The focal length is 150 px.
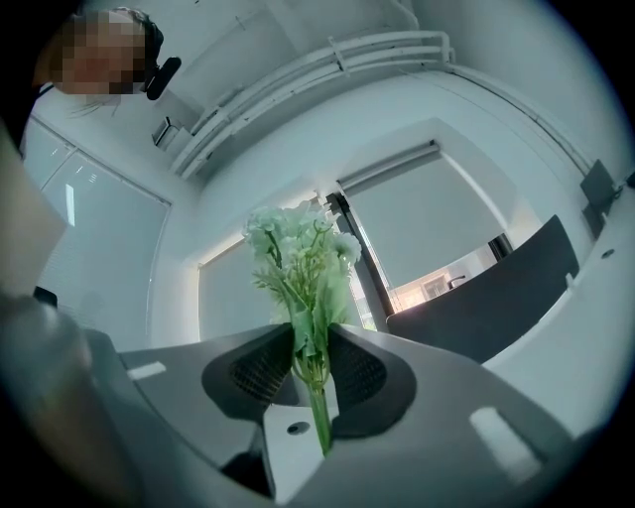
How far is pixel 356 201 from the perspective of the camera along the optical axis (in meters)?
0.780

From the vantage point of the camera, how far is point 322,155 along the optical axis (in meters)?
0.754

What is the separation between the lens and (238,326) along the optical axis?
791 millimetres

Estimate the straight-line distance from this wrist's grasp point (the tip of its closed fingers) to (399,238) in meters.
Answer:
0.657

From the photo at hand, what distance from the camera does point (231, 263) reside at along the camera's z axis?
0.986m

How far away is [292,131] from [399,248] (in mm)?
1196

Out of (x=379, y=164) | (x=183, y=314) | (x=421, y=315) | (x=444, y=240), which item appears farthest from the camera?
(x=183, y=314)

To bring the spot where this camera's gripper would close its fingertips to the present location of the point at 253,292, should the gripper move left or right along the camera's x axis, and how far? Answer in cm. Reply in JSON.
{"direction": "left", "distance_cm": 35.9}

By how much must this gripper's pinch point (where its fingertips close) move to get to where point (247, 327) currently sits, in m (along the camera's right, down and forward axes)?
(-0.386, 0.386, 0.654)

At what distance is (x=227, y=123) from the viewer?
1059mm

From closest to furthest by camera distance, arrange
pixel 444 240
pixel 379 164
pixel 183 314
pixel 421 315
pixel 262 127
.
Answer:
pixel 421 315 < pixel 444 240 < pixel 379 164 < pixel 183 314 < pixel 262 127

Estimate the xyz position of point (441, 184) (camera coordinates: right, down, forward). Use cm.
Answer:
(65.2, -35.3, 61.1)

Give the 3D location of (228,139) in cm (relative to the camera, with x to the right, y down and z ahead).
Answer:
(-99.9, -128.1, 133.1)

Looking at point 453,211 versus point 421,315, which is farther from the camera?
point 453,211

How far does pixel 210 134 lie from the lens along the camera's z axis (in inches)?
42.30

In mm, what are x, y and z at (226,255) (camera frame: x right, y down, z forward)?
(-680, 31, 1041)

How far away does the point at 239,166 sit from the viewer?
120.6 centimetres

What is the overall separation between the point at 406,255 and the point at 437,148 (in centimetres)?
72.3

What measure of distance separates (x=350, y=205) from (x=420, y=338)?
678 millimetres

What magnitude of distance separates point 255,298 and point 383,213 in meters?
0.826

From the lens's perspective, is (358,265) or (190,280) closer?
(358,265)

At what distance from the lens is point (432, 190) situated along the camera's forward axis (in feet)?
2.046

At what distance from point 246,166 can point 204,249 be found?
786mm

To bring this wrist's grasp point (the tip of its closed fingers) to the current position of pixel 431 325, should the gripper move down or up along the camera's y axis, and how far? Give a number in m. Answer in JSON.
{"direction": "down", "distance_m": 0.135}

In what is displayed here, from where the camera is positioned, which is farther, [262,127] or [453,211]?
[262,127]

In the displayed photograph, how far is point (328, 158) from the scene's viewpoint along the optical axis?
725 millimetres

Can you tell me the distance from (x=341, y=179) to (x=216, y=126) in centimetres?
135.9
